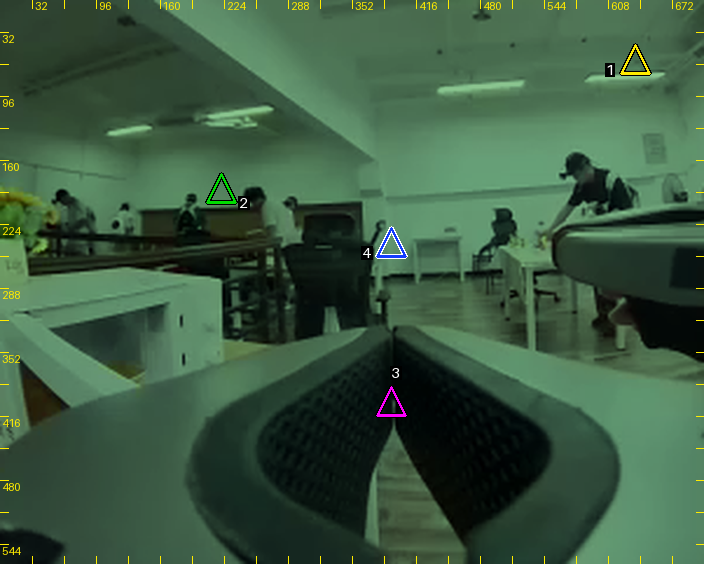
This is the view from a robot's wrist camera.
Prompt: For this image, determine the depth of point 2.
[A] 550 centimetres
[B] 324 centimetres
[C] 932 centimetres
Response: [A]

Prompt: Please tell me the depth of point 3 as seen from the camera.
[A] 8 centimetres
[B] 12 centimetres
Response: [B]

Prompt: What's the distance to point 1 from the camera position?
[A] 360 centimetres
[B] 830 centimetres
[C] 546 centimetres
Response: [A]

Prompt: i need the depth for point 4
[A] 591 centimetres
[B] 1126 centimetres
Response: [A]

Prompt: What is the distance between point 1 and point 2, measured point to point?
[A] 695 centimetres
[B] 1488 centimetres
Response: [A]

